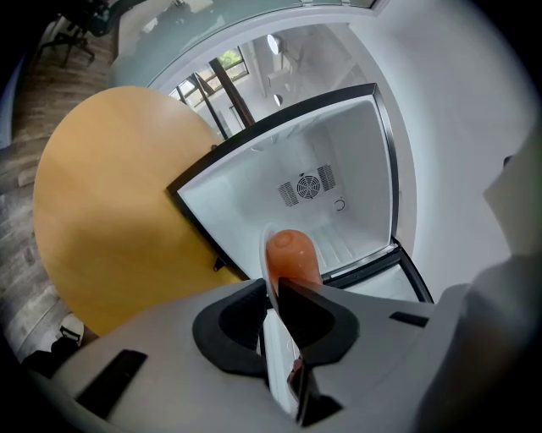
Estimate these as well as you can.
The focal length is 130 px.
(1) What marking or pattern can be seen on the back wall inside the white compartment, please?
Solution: There is a round, dark vent pattern with slotted grilles on either side of it.
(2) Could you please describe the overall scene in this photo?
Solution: A gripper with black fingers is in front of an open, box-like compartment with a white interior and a dark rim, and a rounded orange-brown item is at its fingertips. A round, wood-coloured tabletop is on the left, with a wood-look floor beyond it. The room has pale walls, and there is glass near the top of the view.
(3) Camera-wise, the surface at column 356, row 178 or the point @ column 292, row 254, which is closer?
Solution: the point @ column 292, row 254
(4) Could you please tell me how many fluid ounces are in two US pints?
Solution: Two US pints equal 32 US fluid ounces.
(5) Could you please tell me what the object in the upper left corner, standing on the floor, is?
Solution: A black wheeled office chair
